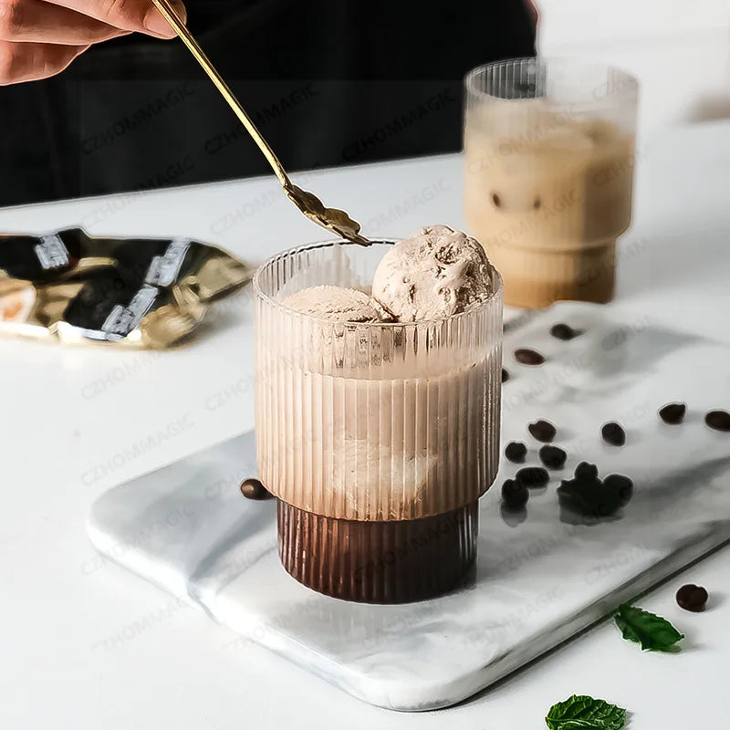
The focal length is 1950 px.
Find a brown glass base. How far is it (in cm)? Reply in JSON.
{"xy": [379, 554], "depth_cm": 64.3}
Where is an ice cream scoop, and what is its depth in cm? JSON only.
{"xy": [432, 275], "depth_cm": 62.1}
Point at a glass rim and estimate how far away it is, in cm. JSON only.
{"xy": [352, 326], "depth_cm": 60.1}
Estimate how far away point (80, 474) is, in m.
0.736
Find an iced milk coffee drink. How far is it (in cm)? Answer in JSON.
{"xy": [378, 410], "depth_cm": 61.1}
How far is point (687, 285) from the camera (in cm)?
93.3
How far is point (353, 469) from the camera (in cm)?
62.1
